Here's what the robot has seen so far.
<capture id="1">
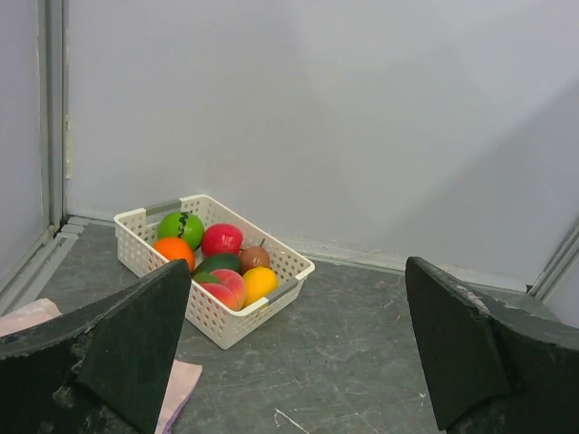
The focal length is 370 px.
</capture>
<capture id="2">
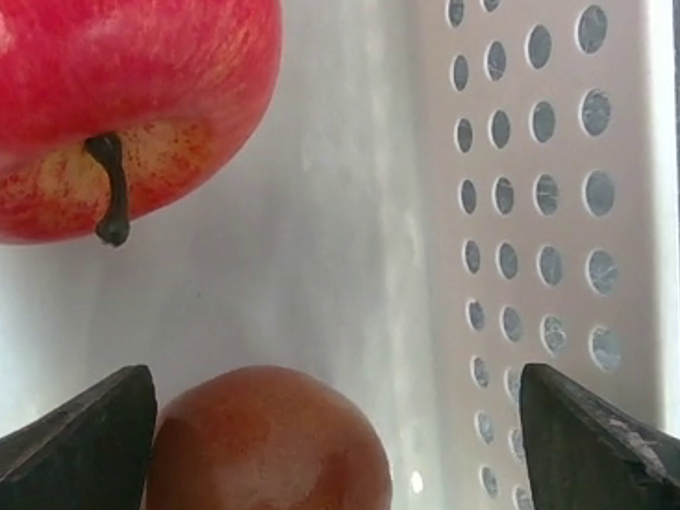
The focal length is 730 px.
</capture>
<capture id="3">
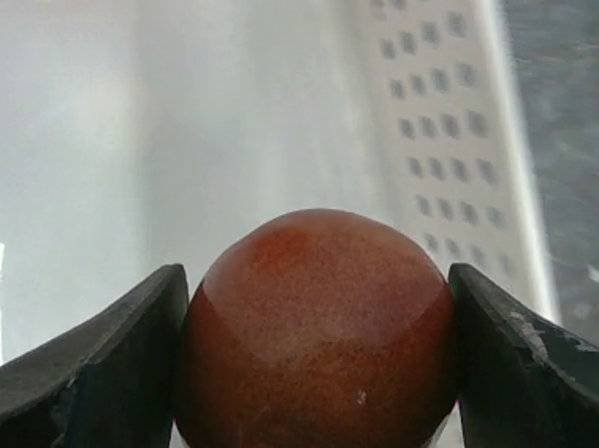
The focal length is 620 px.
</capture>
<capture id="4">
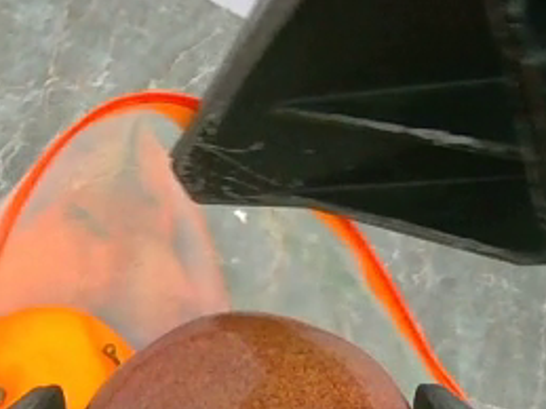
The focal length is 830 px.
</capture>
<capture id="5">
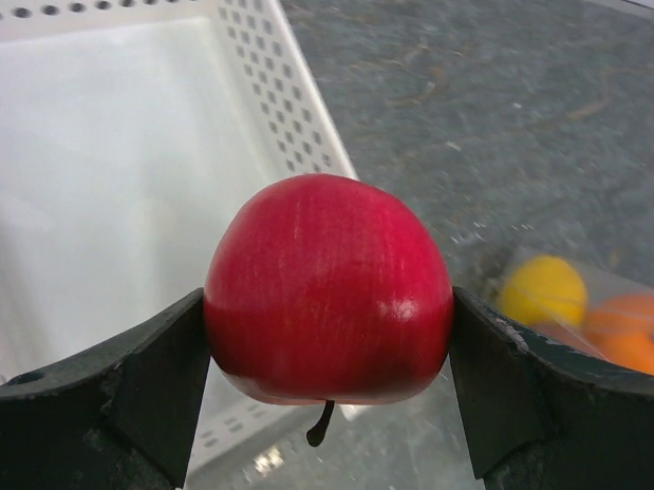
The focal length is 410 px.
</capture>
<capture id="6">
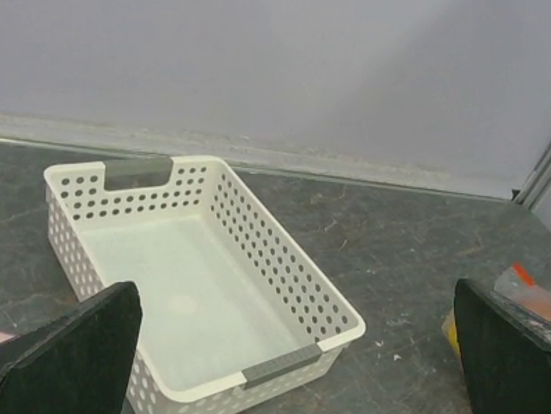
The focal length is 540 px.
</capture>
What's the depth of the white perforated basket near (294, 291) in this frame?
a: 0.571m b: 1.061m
a

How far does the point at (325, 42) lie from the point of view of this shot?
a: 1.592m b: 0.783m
b

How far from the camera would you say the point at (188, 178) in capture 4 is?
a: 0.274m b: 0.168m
b

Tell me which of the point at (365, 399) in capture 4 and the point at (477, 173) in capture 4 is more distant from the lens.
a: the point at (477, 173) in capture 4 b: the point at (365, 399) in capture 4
a

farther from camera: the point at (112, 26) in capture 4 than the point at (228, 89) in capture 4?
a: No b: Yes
b

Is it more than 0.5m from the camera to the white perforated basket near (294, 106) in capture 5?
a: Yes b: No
b

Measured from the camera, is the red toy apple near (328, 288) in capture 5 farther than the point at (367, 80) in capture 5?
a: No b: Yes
a

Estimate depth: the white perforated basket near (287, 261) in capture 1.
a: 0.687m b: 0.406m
a

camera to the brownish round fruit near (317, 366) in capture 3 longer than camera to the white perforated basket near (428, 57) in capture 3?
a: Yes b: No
b

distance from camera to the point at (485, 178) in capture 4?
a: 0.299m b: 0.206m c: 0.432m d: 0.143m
d

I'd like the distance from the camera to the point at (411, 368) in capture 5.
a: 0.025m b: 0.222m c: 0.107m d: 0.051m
c

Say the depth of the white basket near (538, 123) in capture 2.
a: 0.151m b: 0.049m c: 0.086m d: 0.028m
a

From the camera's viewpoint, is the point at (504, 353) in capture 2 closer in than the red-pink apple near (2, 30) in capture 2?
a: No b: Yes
a

